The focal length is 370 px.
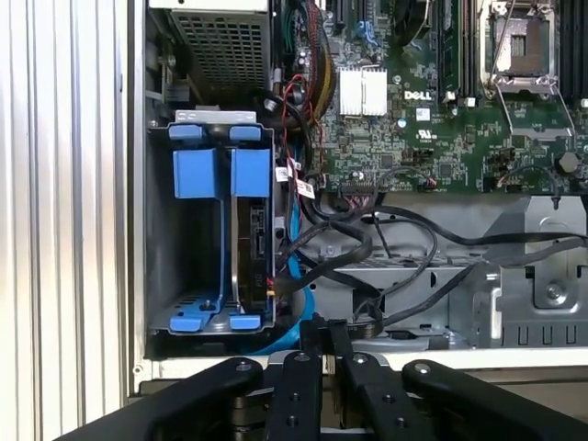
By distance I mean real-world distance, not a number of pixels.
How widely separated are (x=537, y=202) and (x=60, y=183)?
41.2 centimetres

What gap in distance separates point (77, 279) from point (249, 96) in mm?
235

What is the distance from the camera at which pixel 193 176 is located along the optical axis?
7.81 inches

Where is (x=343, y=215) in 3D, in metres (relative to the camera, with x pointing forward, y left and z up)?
(0.334, -0.046, 0.009)

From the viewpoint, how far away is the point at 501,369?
19.9cm

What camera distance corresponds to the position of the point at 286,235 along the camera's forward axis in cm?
26.1

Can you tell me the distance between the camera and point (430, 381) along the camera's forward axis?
0.307ft

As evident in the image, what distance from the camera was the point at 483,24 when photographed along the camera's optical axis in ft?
1.14

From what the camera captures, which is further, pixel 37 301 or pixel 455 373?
pixel 37 301

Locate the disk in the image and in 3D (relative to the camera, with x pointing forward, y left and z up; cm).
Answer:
[254,243], at (20.6, 2.2, -1.0)

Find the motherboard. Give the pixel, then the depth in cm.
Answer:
(441, 102), 34.4 cm

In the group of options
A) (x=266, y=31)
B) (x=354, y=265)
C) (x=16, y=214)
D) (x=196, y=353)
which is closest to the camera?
(x=196, y=353)

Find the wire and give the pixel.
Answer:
(307,277)

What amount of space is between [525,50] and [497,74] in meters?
0.04

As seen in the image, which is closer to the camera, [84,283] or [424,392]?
[424,392]

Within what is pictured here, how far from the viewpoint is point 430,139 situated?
0.35m

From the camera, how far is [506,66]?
350mm

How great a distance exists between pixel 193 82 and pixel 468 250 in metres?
0.28

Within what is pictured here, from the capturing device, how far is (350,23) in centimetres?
34.1

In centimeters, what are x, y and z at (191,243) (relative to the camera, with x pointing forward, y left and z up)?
(29.4, 8.2, -1.5)
